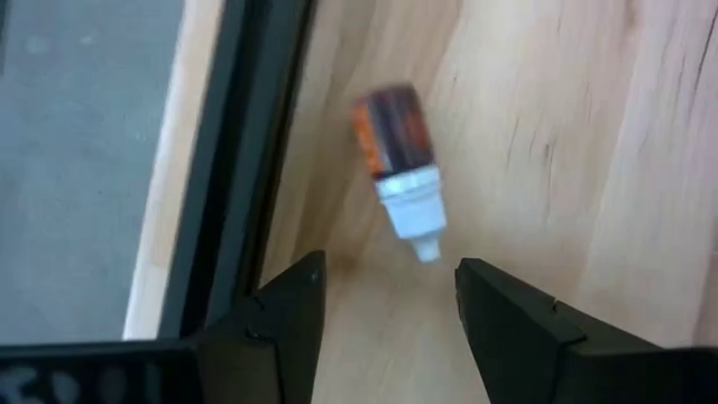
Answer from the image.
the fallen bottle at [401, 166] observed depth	10 cm
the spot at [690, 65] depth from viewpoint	10 cm
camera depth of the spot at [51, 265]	104 cm
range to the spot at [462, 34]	11 cm
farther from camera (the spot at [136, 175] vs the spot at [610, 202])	the spot at [136, 175]
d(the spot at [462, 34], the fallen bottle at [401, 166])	5 cm
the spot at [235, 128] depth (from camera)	10 cm
